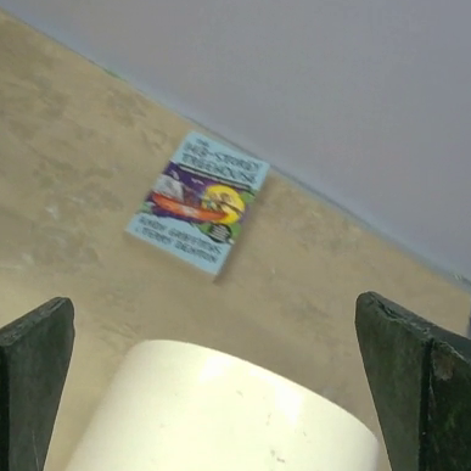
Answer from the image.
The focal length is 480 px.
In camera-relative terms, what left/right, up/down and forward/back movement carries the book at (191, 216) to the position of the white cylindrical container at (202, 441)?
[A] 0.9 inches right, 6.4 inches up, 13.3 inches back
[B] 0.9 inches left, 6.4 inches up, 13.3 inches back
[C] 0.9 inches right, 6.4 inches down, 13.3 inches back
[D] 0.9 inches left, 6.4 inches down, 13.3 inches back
[C] 0.9 inches right, 6.4 inches down, 13.3 inches back
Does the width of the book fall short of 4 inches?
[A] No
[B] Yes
[A] No
